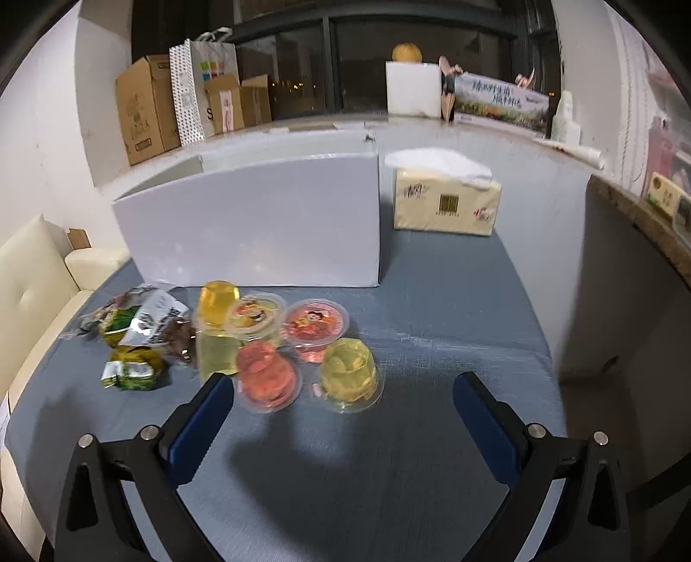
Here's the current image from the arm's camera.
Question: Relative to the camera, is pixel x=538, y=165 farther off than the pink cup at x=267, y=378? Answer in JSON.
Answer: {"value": true}

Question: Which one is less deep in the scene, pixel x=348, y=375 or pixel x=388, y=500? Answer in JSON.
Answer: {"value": "pixel x=388, y=500"}

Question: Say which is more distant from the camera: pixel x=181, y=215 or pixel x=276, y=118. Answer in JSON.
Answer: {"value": "pixel x=276, y=118"}

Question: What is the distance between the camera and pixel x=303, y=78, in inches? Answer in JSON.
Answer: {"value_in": 29.2}

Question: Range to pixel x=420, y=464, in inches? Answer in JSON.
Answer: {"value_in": 4.9}

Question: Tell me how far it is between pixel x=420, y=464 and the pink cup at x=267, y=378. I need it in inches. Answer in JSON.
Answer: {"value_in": 4.2}

